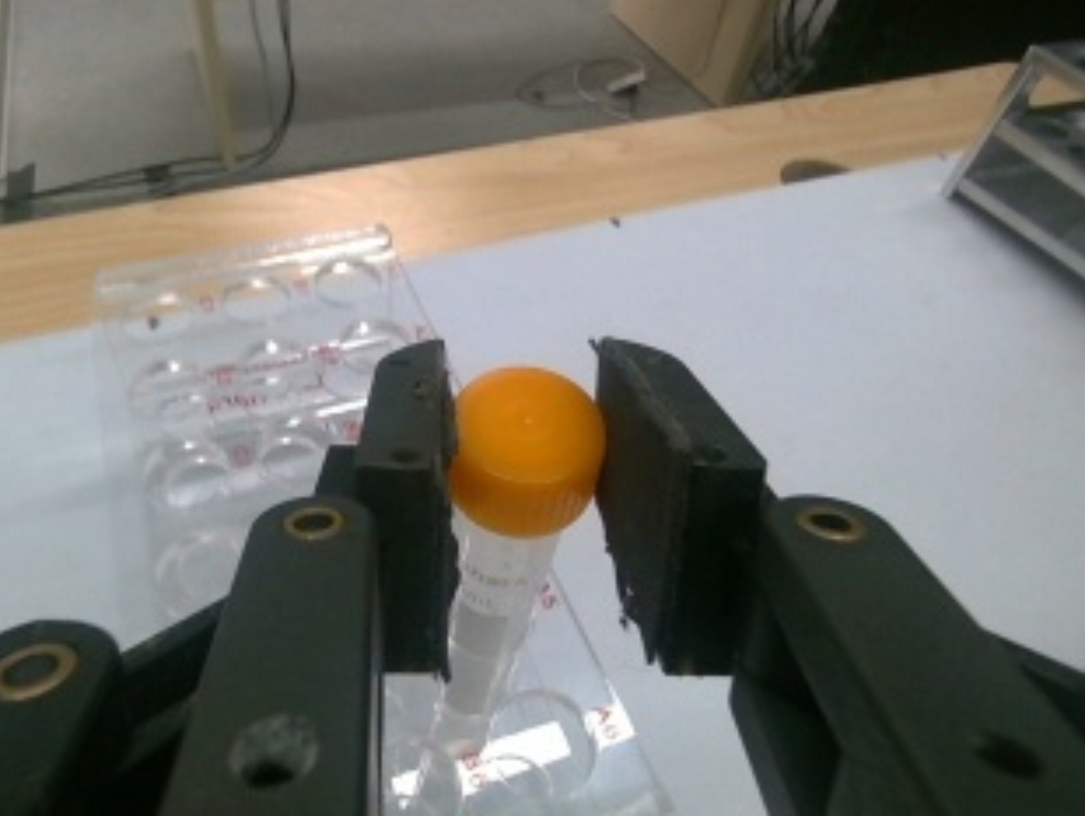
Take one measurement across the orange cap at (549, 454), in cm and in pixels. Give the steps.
Actual span ~ 1.6 cm
Edges: (461, 449), (600, 457)
Span in pixels = sqrt((600 - 461)**2 + (457 - 449)**2) = 139 px
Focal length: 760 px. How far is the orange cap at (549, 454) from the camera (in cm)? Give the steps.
Distance = focal length * actual span / span in pixels = 760 * 1.6 / 139 = 8.7 cm
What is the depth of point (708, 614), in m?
0.08
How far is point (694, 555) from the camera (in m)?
0.08
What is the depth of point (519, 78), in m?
1.84
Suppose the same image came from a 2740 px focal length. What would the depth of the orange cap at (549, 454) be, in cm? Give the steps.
Distance = focal length * actual span / span in pixels = 2740 * 1.6 / 139 = 31.5 cm
